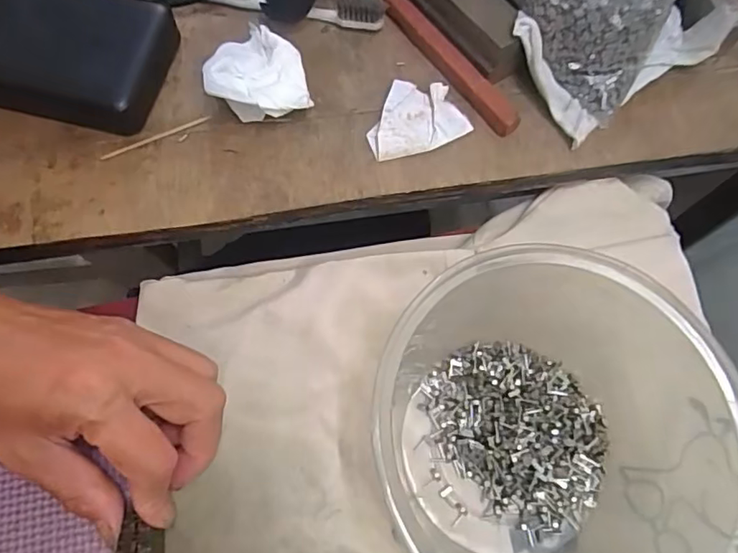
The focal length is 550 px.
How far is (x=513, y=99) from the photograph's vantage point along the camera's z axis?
0.307 m

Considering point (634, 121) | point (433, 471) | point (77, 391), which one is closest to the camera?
point (77, 391)

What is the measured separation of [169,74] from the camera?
304mm

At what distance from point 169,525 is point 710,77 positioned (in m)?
0.368

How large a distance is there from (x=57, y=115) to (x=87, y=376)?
0.164m

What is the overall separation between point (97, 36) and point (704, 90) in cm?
33.1

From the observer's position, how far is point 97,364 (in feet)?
0.701

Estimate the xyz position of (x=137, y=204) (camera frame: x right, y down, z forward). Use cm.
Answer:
(-11.7, -3.6, 27.6)

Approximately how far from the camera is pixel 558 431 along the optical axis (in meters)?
0.272

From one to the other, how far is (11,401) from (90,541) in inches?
3.34

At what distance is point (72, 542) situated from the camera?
0.247 meters

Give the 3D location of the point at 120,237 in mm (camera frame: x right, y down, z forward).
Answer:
(-124, -19, 274)

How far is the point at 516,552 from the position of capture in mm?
260

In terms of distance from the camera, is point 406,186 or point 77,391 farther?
point 406,186

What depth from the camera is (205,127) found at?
0.292 meters

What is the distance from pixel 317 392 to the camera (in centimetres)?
27.1

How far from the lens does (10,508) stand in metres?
0.250

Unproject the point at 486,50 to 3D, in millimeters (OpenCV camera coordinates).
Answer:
(61, -119, 289)

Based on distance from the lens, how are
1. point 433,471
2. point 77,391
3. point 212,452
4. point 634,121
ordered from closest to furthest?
point 77,391 < point 212,452 < point 433,471 < point 634,121

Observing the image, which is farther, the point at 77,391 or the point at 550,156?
the point at 550,156

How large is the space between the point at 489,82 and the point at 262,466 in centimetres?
23.0

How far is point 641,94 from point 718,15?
5.1 cm

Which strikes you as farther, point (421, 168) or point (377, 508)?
point (421, 168)
